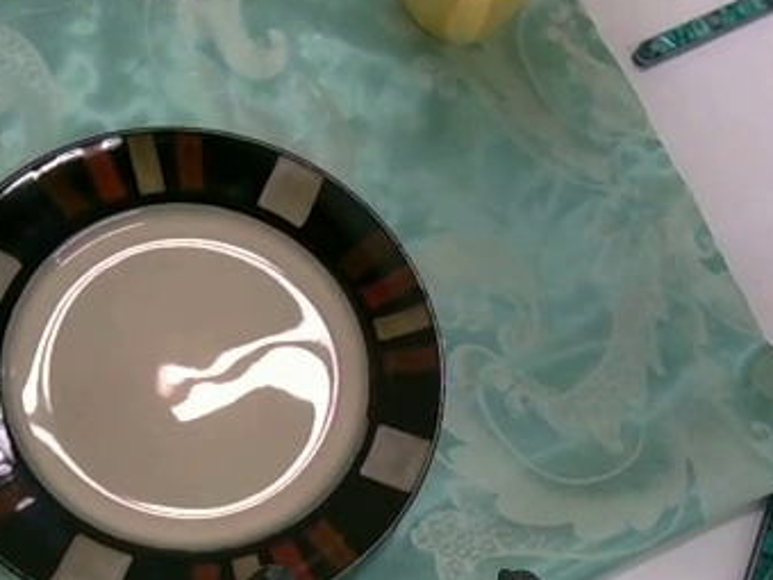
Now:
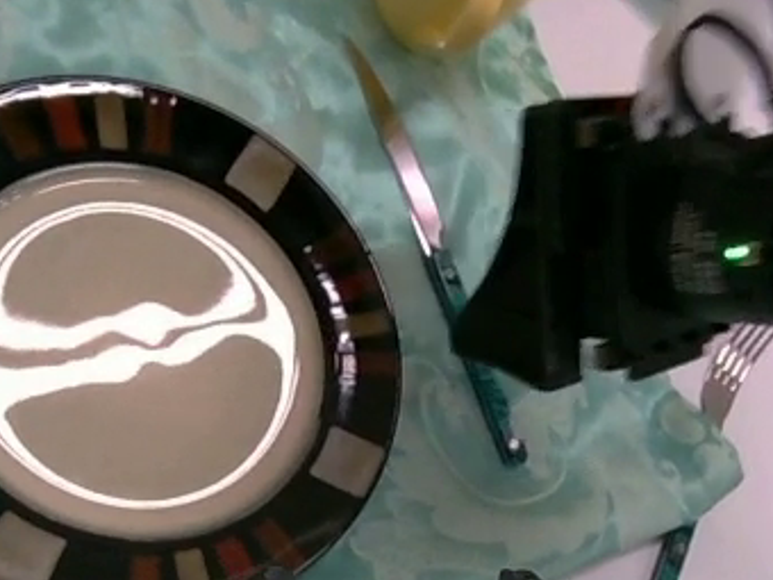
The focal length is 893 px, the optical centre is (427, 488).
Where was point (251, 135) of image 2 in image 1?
[277, 158]
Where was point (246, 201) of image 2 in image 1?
[280, 220]
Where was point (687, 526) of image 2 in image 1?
out of view
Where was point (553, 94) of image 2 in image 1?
[603, 55]
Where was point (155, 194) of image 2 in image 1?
[195, 227]
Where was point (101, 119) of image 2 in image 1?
[137, 168]
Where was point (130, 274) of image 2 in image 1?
[177, 304]
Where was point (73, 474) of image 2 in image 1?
[138, 494]
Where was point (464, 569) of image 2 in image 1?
[530, 554]
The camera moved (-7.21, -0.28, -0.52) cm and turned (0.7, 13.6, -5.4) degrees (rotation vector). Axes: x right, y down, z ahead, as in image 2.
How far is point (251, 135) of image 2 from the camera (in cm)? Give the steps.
Match in image 1: (277, 158)
Lens distortion: small
With the camera's turn undone = (277, 158) rotated by (-0.7, -13.6, 5.4) degrees = (82, 125)
Parallax in x = 82 − 251 = -169 px
Pixels from centre = 82 − 427 = -345 px
Depth = (focal length × move right − pixels from centre × move ahead) / parallax = (893 × (-7.21) − (-345) × (-0.52)) / (-169) = (-6438.53 − 179.4) / (-169) = -6617.93 / (-169) = 39.2 cm
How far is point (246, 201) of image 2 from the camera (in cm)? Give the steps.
Match in image 1: (280, 220)
Lens distortion: small
With the camera's turn undone = (280, 220) rotated by (-0.7, -13.6, 5.4) degrees = (78, 190)
Parallax in x = 78 − 246 = -168 px
Pixels from centre = 78 − 427 = -349 px
Depth = (focal length × move right − pixels from centre × move ahead) / parallax = (893 × (-7.21) − (-349) × (-0.52)) / (-168) = (-6438.53 − 181.48) / (-168) = -6620.01 / (-168) = 39.4 cm
